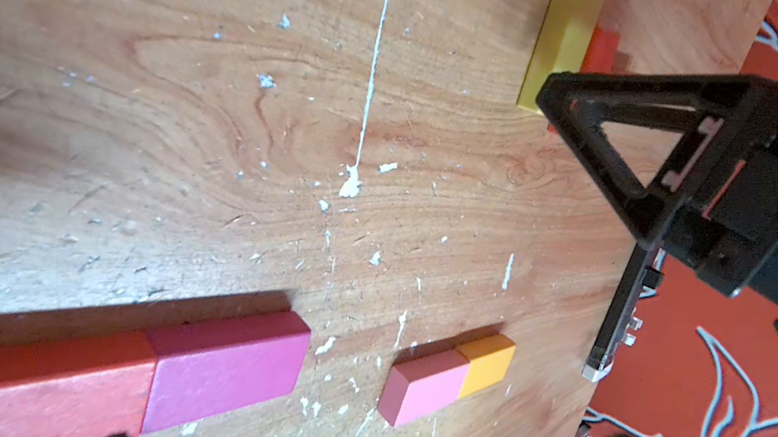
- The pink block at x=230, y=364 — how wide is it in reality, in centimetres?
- 3.2 cm
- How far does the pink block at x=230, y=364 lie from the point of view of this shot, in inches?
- 6.4 in
